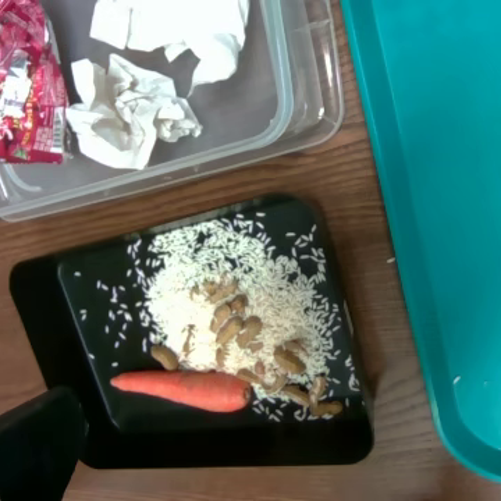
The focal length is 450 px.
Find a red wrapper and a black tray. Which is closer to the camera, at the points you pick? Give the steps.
Red wrapper: at (29, 102), depth: about 33.0 cm
Black tray: at (150, 432), depth: about 40.3 cm
Comparison: 33.0 < 40.3
Answer: red wrapper
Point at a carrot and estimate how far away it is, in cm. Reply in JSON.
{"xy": [216, 391], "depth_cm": 34.5}
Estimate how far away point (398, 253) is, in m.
0.281
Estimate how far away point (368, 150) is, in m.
0.287
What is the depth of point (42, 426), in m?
0.081
